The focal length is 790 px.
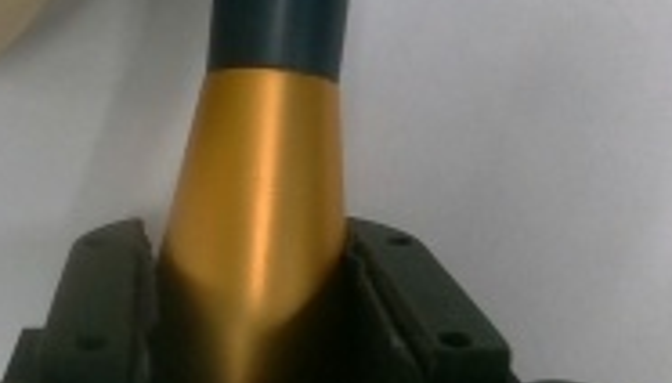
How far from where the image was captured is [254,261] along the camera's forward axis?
7.9 centimetres

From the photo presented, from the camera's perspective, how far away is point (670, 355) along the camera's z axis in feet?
0.412

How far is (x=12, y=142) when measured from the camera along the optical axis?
10.5 cm

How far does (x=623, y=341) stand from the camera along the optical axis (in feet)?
0.407

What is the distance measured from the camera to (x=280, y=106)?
8.2 centimetres

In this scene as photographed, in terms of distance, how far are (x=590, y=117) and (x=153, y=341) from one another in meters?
0.074

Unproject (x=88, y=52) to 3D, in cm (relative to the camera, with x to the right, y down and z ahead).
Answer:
(-3.5, -2.0, 10.8)

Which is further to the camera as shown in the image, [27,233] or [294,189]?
[27,233]

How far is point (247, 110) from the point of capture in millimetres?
81

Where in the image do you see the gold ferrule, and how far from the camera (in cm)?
(251, 218), 8.0 cm

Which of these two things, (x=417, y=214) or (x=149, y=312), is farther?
(x=417, y=214)

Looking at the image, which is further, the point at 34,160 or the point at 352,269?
the point at 34,160

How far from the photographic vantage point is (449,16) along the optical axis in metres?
0.119

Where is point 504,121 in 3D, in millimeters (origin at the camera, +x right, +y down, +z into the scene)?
(23, -10, 120)

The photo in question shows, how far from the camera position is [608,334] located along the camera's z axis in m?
0.124

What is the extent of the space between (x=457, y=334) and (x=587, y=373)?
0.057 m

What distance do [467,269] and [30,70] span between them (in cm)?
6.9

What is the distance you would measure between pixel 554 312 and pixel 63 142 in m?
0.075
